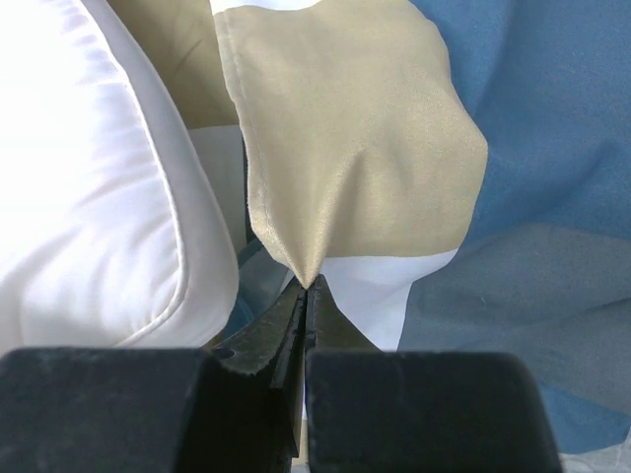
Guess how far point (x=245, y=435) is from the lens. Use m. 0.051 meters
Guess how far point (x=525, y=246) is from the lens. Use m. 0.215 meters
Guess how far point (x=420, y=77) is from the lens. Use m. 0.203 meters
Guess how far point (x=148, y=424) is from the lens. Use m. 0.030 meters
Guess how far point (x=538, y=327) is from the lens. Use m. 0.229 meters
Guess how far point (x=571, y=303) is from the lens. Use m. 0.217 meters
